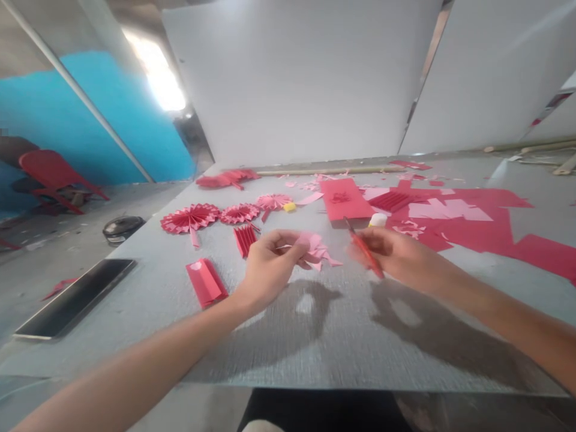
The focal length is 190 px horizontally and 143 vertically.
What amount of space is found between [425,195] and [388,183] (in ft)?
0.41

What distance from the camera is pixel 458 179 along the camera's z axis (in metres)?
0.62

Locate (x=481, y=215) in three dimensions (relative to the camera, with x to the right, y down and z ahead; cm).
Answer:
(42.9, -0.2, 43.6)

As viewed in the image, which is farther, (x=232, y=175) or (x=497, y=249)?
(x=232, y=175)

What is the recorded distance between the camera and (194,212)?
1.734 ft

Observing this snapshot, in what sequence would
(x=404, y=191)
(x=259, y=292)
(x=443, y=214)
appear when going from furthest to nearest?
1. (x=404, y=191)
2. (x=443, y=214)
3. (x=259, y=292)

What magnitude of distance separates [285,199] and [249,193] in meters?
0.14

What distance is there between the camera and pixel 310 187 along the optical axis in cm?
62.9

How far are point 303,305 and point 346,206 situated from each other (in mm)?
306

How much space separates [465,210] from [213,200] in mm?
663

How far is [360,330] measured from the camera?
9.65 inches

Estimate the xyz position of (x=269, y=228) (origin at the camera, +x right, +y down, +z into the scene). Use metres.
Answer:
(-0.045, 0.039, 0.444)

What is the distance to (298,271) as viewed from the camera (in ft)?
1.11

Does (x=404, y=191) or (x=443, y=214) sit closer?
(x=443, y=214)

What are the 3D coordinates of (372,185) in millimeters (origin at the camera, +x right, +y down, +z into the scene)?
(266, -131, 615)

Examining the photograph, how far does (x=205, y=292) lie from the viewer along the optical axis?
29.8 centimetres

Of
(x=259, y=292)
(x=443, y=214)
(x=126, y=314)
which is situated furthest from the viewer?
(x=443, y=214)

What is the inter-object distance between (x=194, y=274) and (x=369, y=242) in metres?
0.30

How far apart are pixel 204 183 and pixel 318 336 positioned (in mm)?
703

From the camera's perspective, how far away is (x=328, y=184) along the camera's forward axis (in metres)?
0.64

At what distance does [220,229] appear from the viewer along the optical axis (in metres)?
0.46

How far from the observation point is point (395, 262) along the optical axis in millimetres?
207

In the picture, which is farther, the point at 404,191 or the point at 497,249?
the point at 404,191
